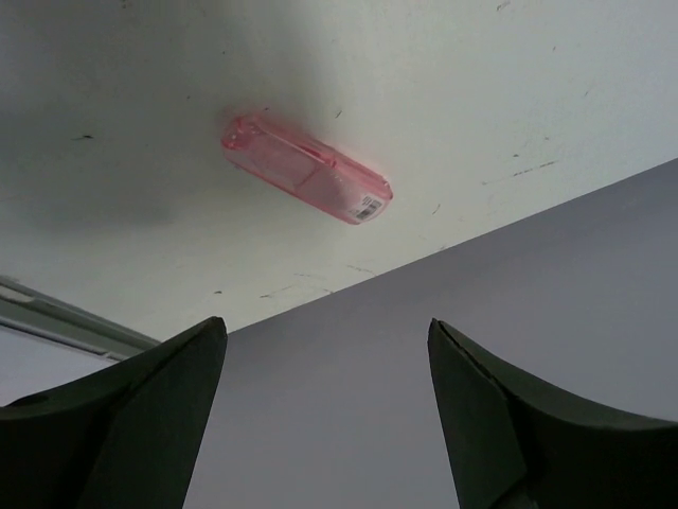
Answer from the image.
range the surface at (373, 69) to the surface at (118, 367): 126 millimetres
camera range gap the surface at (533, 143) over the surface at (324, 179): 40 millimetres
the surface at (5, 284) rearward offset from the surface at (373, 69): 48 millimetres
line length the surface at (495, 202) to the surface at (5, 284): 273 millimetres
